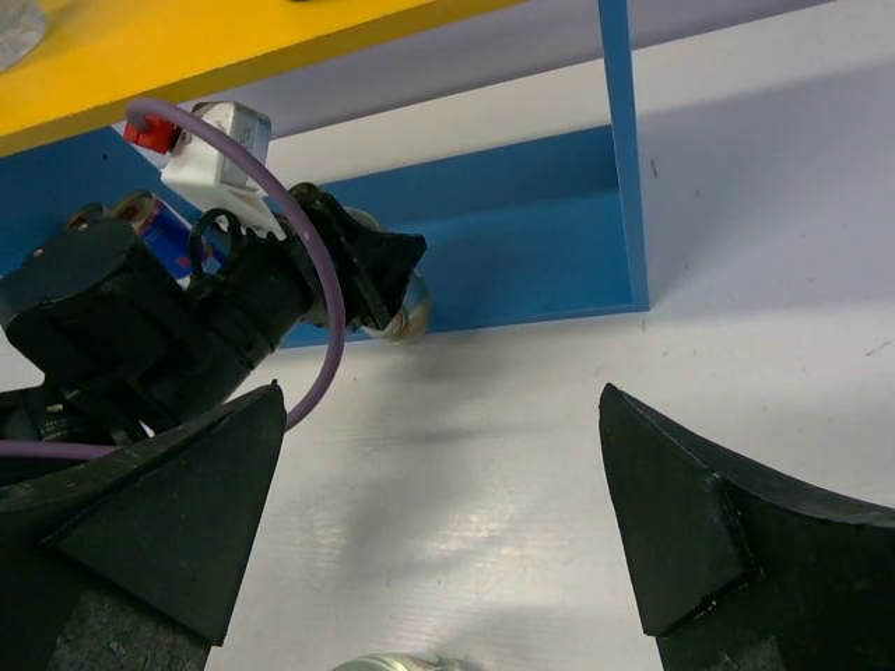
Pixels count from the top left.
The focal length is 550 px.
How far sideways must you move the gripper to be aligned with the yellow board at (x=106, y=52)?

19.9 cm to the left.

How far ahead of your fingertips is the yellow board at (x=106, y=52), counting only the way the gripper faces?

24.1 cm.

